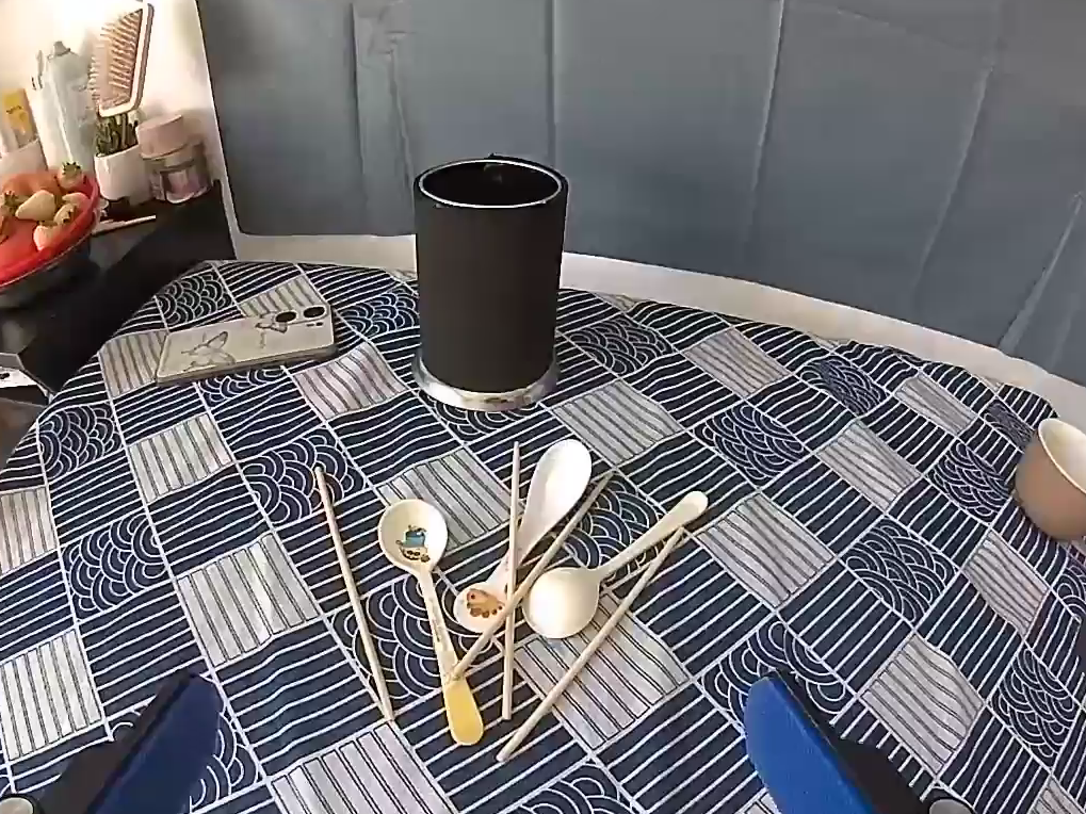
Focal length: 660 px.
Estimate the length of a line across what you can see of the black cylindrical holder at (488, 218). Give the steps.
Actual span: about 9.8 cm
Opposite edges: (418, 283), (558, 283)
Span in the image = 558 - 418 = 140 px
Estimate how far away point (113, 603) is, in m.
0.366
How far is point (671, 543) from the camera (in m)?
0.400
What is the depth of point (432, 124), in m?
0.575
